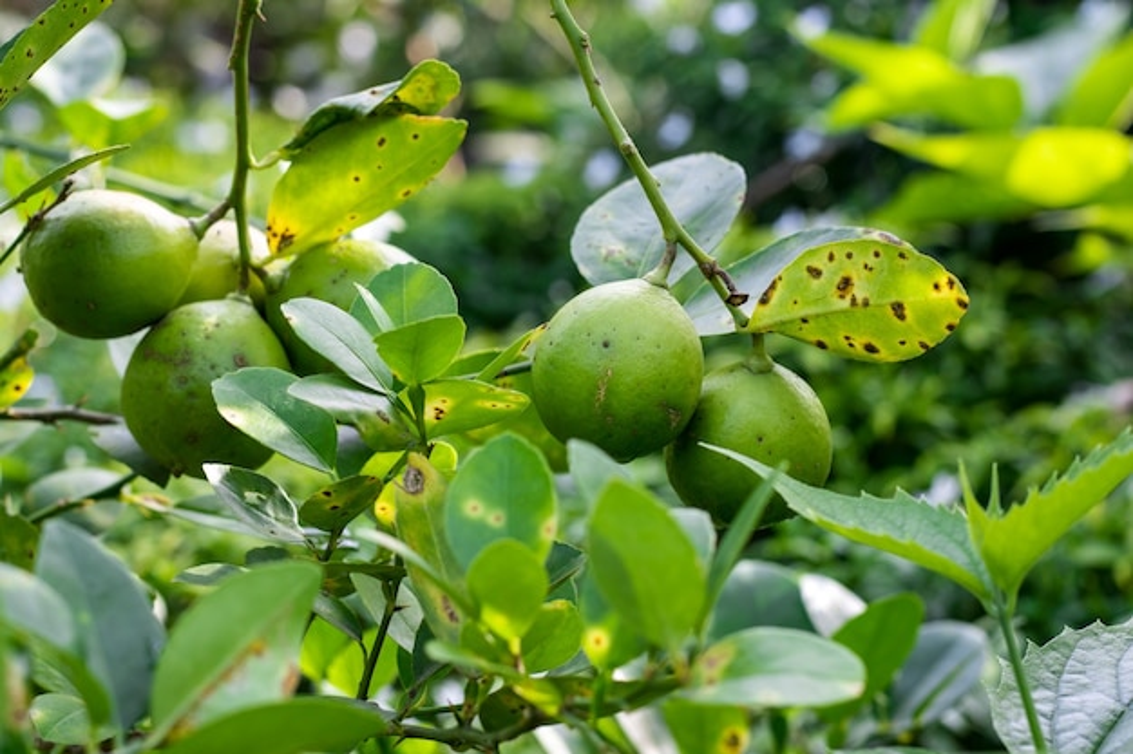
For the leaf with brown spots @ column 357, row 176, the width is 2.9 centimeters.
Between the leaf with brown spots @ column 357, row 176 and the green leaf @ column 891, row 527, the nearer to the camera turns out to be the green leaf.
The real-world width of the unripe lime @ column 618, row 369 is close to 4.5 centimeters.
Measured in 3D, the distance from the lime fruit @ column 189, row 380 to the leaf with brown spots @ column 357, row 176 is 7.9 centimeters.
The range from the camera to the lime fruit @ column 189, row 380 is 55.0 centimeters.
